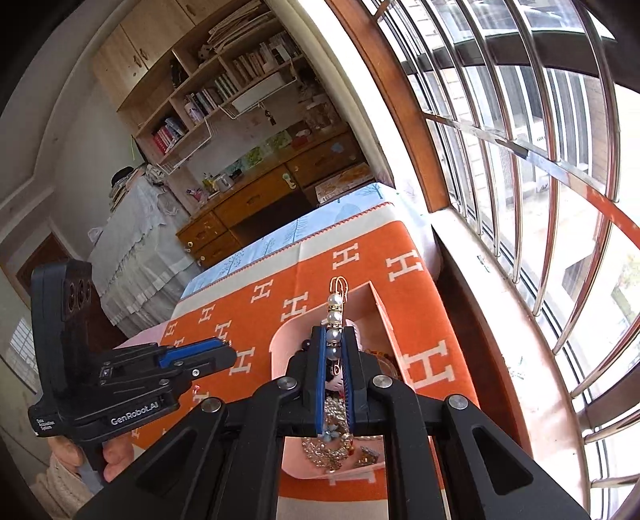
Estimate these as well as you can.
Prompt: the surface at (291, 265) further than 100 cm from cam
Write 1 for yes and 0 for no.
Response: 0

Prompt: How far is the surface at (343, 168) located from the surface at (138, 270), in centimetres? A rough figure will do.
Response: 155 cm

Prompt: Less than 200 cm from the camera: is that where the surface at (242, 183) is? Write 1 for yes and 0 for no.
Response: 1

Prompt: depth from camera for the surface at (138, 270)
Measure in centimetres. A rough figure will do.
Response: 137 cm

Prompt: what is distance of the surface at (125, 219) to the camera
Measure in centimetres. A rough figure will do.
Response: 130 cm

Prompt: Quick check: how far is the surface at (242, 183) from the surface at (263, 365), in centimetres? A rough figure will do.
Response: 115 cm

Prompt: camera to the surface at (263, 365) distance pls
Measure in centimetres. A rough figure will do.
Response: 32 cm

